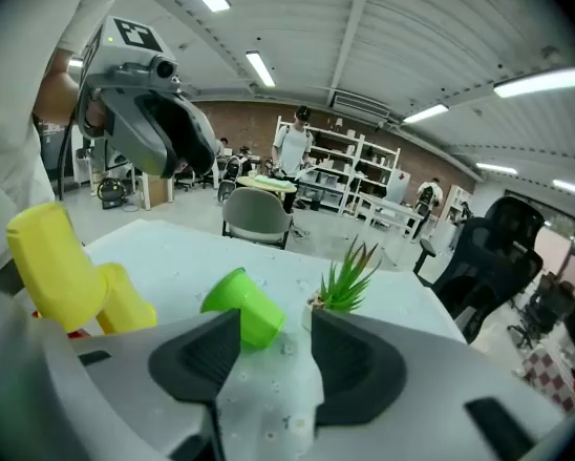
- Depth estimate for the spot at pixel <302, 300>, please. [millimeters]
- Around 235 millimeters.
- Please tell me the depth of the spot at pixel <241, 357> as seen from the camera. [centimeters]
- Roughly 13.9 centimeters from the viewpoint.
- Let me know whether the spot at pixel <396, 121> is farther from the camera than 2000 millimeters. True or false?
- True.
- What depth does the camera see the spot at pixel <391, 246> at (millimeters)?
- About 2761 millimeters from the camera.
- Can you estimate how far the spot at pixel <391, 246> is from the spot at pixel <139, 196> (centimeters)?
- ~456.6 centimeters
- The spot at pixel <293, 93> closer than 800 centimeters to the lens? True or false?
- True.
